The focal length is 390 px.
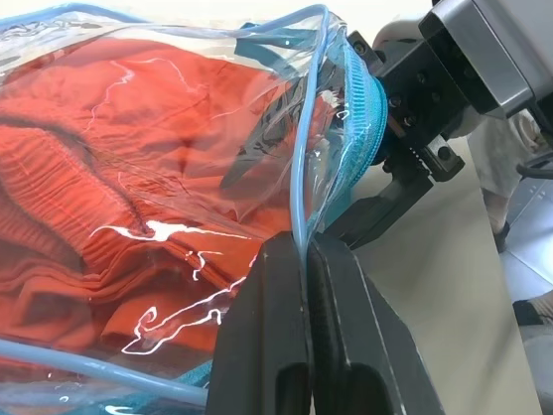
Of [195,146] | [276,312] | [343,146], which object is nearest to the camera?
[276,312]

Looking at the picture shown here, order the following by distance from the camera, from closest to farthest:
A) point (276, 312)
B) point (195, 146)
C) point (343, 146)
point (276, 312)
point (343, 146)
point (195, 146)

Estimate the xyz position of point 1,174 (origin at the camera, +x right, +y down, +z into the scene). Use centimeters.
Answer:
(-9.3, -1.1, 13.1)

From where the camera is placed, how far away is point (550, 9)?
0.348 feet

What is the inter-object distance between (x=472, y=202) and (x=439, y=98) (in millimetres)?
121

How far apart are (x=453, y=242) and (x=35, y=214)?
20.4cm

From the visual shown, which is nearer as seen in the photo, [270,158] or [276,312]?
[276,312]

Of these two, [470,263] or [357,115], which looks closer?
[357,115]

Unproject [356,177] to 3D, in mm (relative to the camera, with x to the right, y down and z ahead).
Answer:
(24, -9, 118)

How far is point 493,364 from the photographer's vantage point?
179 millimetres

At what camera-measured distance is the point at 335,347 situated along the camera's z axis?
6.0 cm

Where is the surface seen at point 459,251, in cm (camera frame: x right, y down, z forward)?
(10.2, 2.5, 21.8)

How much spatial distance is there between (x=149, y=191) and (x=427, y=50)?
0.113 metres

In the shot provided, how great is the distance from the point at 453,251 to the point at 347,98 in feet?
0.450

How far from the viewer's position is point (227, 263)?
4.22 inches

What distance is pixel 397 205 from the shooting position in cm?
17.3

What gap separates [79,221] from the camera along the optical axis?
12.4 centimetres

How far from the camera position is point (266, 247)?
3.21 inches

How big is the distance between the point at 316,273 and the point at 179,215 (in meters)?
0.063

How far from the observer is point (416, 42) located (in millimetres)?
153

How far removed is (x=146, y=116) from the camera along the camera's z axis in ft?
0.532

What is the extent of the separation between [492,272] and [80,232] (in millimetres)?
205

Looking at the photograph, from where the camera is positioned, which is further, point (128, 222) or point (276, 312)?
point (128, 222)
